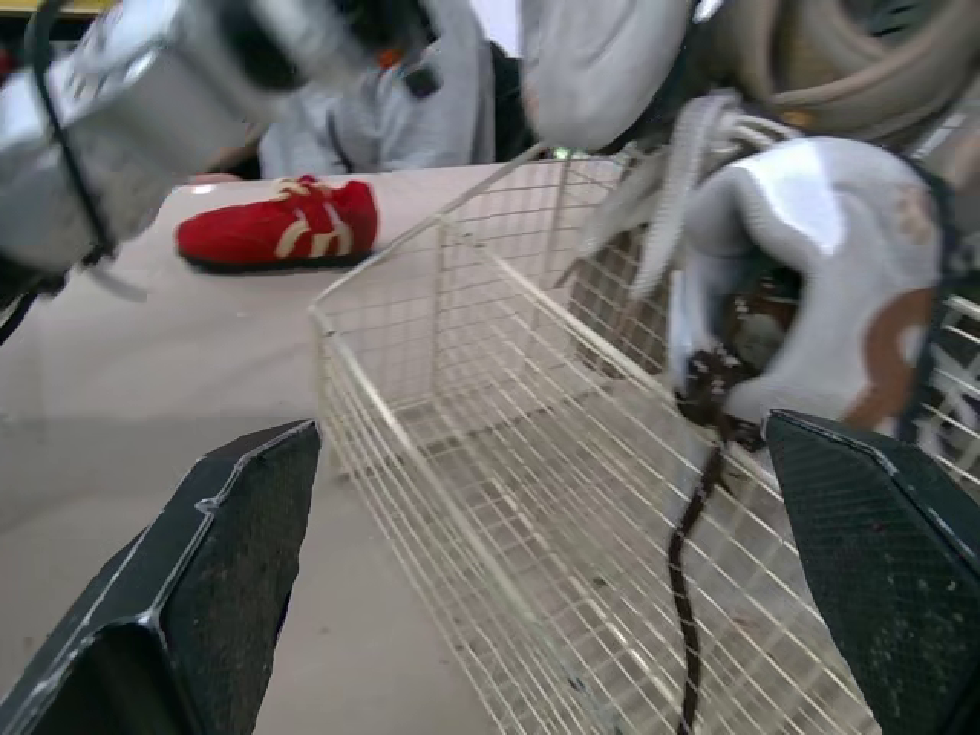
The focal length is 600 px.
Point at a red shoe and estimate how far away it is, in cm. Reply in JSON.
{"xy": [314, 225], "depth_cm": 48.8}
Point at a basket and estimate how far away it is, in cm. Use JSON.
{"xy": [522, 470], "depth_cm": 34.3}
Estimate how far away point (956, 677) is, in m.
0.061
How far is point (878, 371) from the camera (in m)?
0.149
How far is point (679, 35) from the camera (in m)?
0.199
